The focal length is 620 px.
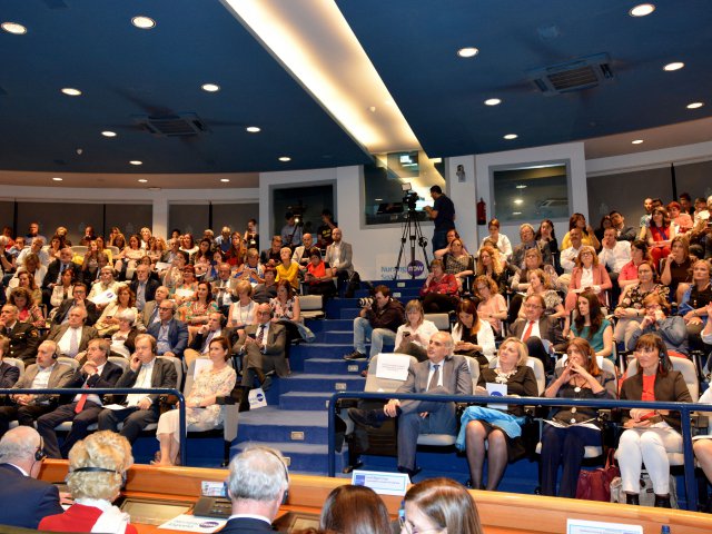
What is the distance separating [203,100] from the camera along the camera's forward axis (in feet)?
24.7

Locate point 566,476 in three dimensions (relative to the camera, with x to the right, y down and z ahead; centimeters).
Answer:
(125, 125, 369)

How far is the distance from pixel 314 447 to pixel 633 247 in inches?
161

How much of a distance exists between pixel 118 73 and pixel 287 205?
17.5ft

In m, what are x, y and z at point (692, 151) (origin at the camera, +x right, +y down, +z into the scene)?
(5.79, -1.98, 10.66)

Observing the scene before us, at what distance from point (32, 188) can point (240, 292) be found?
855 centimetres

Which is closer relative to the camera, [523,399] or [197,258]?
[523,399]

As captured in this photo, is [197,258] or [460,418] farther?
[197,258]

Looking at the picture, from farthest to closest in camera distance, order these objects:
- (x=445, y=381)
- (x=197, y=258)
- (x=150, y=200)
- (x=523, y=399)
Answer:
(x=150, y=200)
(x=197, y=258)
(x=445, y=381)
(x=523, y=399)

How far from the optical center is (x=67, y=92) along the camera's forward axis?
23.6 feet

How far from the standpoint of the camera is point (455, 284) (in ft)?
24.6

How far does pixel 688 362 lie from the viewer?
421 cm

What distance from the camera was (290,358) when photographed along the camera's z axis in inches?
275

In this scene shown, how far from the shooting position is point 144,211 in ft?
46.1

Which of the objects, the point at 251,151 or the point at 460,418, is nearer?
the point at 460,418

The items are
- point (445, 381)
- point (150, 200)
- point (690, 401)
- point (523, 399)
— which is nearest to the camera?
point (523, 399)

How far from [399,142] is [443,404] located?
737cm

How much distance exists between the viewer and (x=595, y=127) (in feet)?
28.9

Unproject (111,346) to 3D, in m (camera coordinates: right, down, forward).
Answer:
(-2.57, 0.84, 6.53)

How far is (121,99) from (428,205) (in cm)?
543

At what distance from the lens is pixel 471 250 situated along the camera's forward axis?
10.6 meters

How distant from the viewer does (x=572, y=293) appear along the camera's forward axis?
6.38m

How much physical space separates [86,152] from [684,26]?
8384mm
